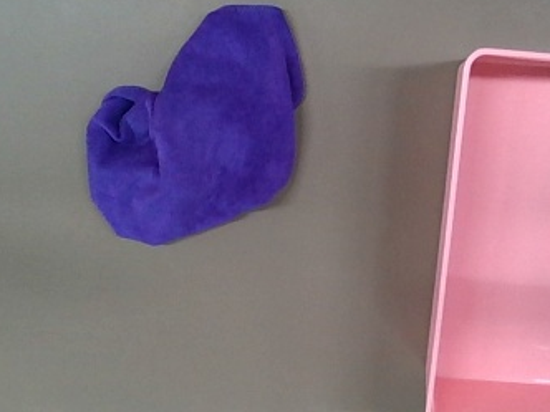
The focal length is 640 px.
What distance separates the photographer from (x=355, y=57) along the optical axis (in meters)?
0.545

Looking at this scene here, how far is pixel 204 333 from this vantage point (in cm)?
63.4

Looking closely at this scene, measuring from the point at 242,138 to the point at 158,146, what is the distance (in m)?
0.071

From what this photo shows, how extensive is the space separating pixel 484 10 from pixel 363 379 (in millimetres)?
359

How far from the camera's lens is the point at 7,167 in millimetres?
617

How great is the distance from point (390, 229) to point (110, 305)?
0.924 feet

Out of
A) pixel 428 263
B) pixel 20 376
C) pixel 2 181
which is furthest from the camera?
pixel 20 376

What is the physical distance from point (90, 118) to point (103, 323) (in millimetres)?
201

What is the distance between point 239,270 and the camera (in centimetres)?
61.2

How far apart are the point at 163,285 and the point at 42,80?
8.41 inches

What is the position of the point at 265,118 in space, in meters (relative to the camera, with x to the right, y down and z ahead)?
(-0.007, -0.074, 0.551)

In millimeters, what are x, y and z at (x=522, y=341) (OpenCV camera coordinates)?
(236, 129, 586)

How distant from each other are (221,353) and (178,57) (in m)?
0.284

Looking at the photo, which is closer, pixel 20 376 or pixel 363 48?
pixel 363 48

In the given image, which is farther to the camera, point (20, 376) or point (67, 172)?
point (20, 376)

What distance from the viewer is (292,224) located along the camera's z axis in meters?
0.593

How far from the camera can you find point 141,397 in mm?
663

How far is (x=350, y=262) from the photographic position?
23.35 inches

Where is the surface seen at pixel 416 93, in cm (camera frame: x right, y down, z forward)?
(12.2, -9.7, 54.5)

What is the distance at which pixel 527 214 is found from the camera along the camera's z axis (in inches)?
21.82

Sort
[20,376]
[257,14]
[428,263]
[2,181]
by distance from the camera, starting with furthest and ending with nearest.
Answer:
[20,376] > [2,181] > [428,263] > [257,14]

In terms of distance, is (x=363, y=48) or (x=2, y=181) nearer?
(x=363, y=48)

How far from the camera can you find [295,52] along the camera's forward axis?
0.546 metres
